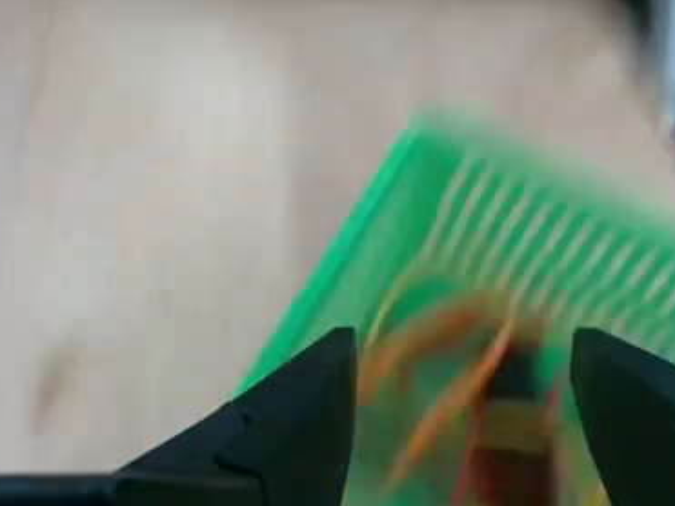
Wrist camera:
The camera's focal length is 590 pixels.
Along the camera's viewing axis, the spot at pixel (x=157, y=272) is 8 inches out.
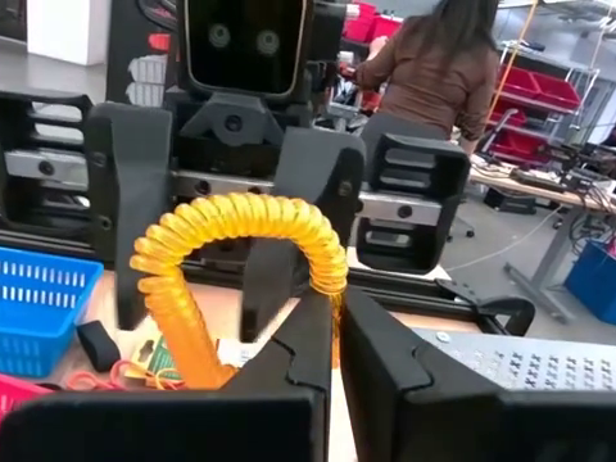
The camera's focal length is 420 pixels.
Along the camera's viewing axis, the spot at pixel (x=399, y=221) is 7 inches out.
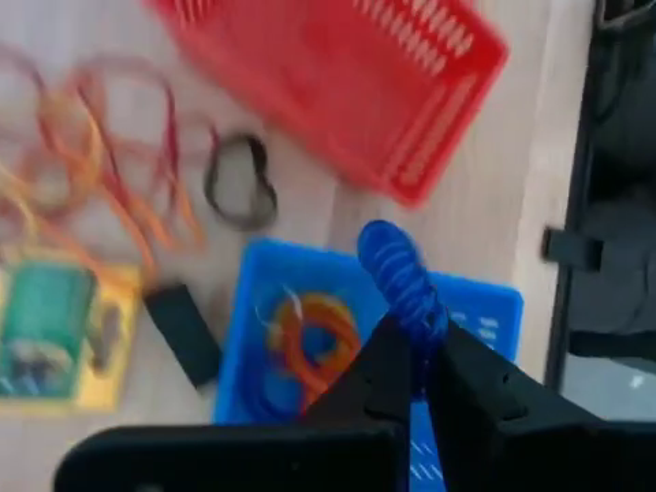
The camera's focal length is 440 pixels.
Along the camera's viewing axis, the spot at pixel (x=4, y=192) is 8 inches out.
